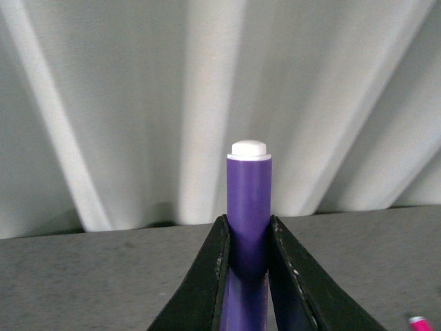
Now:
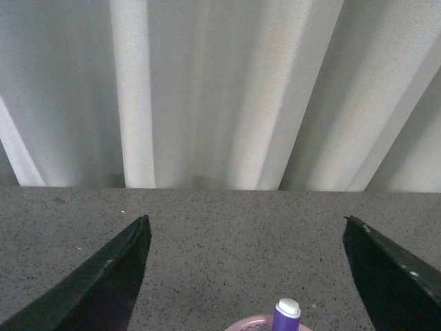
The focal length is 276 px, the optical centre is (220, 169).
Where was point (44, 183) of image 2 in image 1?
[111, 226]
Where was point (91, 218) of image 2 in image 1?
[163, 262]
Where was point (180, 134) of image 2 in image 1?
hidden
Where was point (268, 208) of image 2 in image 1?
[312, 235]
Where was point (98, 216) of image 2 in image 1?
[168, 258]
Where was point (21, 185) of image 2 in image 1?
[90, 230]
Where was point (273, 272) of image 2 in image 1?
hidden
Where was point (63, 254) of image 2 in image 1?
[151, 302]
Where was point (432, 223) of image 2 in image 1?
out of view
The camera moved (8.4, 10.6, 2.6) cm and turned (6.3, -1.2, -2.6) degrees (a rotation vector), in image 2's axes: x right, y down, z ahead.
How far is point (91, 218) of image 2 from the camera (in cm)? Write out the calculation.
Same point in image 1: (163, 262)
Lens distortion: small
With the camera's turn undone = (163, 262) rotated by (-6.3, 1.2, 2.6) degrees = (162, 294)
Disparity in y = 294 - 218 = 76 px
Pixels from centre = 294 - 169 = 125 px
Depth = (focal length * move down - pixels from centre * move ahead) / disparity = (276 * 10.6 - 125 * 2.6) / 76 = (2925.6 - 325) / 76 = 2600.6 / 76 = 34.2 cm
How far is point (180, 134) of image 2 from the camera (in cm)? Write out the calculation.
Same point in image 1: hidden, so can't triangulate
Depth ≈ 36.9 cm
